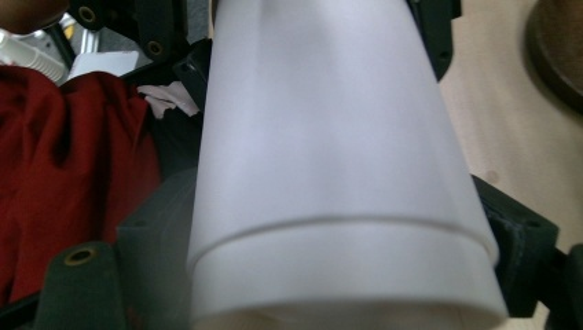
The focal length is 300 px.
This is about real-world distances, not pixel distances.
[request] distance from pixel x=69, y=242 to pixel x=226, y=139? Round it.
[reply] 18 cm
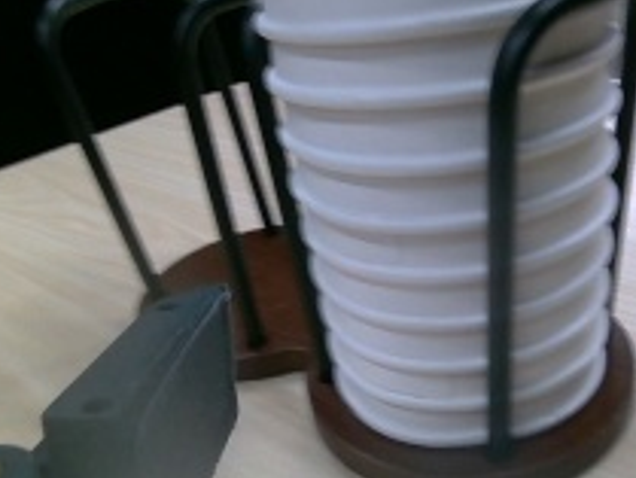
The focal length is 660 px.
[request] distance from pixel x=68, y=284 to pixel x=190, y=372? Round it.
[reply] 28 cm
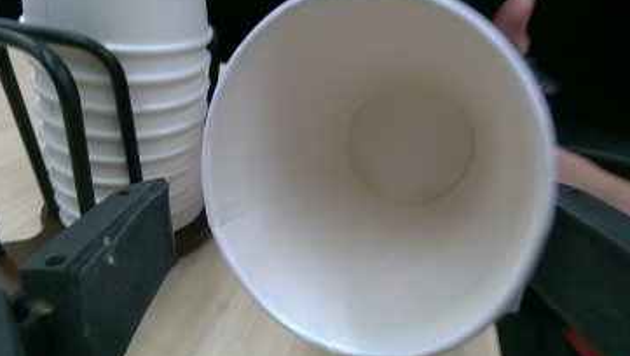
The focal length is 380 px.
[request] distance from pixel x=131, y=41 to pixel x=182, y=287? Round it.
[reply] 13 cm
